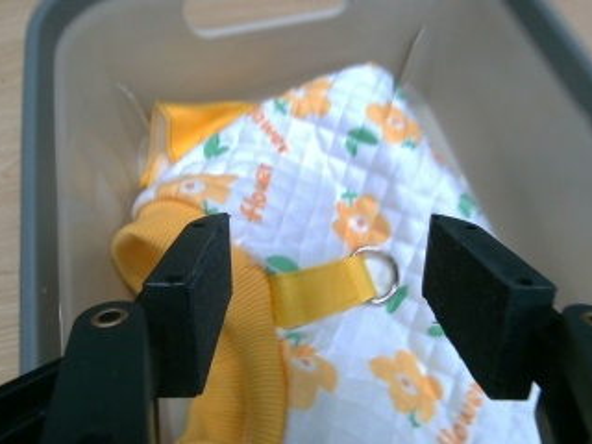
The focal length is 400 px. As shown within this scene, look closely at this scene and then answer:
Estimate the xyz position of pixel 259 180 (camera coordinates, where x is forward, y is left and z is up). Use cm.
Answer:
(16.3, 1.5, 1.7)

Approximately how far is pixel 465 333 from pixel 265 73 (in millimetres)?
177

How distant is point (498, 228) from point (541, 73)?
76mm

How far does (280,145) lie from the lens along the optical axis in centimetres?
18.1

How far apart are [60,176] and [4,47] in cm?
17.5

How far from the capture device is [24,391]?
0.061 meters

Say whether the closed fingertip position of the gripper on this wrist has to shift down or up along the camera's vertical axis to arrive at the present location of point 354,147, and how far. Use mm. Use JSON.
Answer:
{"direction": "up", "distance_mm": 42}

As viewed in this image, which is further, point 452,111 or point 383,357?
point 452,111

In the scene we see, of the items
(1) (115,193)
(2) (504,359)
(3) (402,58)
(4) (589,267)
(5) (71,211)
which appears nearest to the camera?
(2) (504,359)

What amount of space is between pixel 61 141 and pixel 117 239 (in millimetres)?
39

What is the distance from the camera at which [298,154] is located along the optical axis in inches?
7.21

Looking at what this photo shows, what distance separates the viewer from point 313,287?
0.501 feet

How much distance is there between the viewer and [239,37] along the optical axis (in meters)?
0.198

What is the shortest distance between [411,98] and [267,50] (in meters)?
0.094

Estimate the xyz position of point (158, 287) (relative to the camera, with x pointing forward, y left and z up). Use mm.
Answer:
(70, 24, -11)

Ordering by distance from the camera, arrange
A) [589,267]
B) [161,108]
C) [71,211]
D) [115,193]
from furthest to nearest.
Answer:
[161,108] > [115,193] > [589,267] > [71,211]

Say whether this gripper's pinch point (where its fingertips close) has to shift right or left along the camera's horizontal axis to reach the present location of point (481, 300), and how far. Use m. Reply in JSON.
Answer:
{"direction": "right", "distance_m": 0.028}

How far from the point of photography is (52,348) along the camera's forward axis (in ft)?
0.335

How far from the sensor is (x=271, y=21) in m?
0.199

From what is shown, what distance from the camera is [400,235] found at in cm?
17.8

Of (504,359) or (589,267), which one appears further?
(589,267)

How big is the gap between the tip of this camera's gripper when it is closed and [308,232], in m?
0.048

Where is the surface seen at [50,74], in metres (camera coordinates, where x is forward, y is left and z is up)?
(0.144, 0.089, 0.054)

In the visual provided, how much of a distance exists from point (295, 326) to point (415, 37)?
171 mm

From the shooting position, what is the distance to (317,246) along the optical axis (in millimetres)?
161

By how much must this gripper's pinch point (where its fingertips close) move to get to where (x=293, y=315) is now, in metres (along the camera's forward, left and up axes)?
(0.033, 0.009, -0.026)
